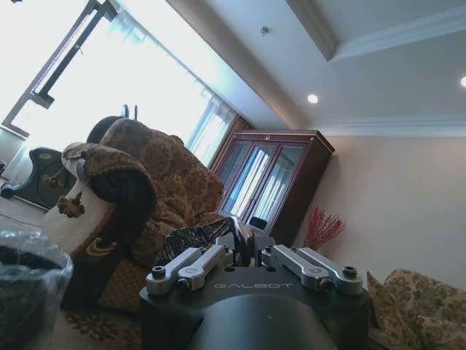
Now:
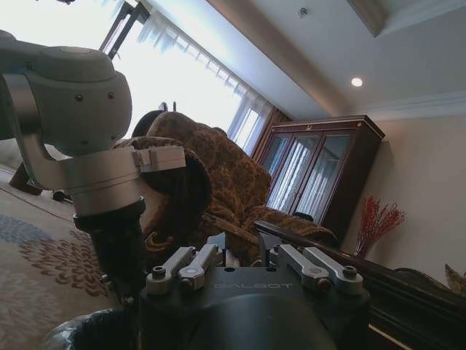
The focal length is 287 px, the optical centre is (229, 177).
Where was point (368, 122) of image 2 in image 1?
[319, 137]
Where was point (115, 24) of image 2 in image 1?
[80, 18]
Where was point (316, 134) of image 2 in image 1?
[273, 144]
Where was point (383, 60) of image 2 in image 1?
[335, 82]
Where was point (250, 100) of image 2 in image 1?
[214, 105]
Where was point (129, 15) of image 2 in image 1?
[95, 11]
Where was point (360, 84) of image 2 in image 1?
[315, 101]
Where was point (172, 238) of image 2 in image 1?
[116, 244]
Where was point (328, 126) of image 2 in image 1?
[284, 137]
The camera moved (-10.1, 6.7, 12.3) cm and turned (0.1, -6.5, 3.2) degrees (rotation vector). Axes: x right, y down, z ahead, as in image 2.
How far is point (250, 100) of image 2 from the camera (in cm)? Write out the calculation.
Match in image 1: (214, 105)
Lens distortion: small
Corrected for the turn = (214, 105) rotated by (-0.1, 6.5, -3.2) degrees = (243, 106)
Parallax in x = 243 - 250 = -7 px, too small to triangulate
Estimated depth ≈ 434.7 cm
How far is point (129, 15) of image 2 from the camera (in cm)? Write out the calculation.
Match in image 1: (95, 11)
Lens distortion: small
Corrected for the turn = (95, 11) rotated by (-0.1, 6.5, -3.2) degrees = (124, 26)
Parallax in y = 26 - 15 = 11 px
Pixels from centre = 26 - 177 = -151 px
Depth = (focal length × move down - pixels from centre × move ahead) / parallax = (287 × 6.7 - (-151) × 12.3) / 11 = (1922.9 - (-1857.3)) / 11 = 3780.2 / 11 = 343.7 cm
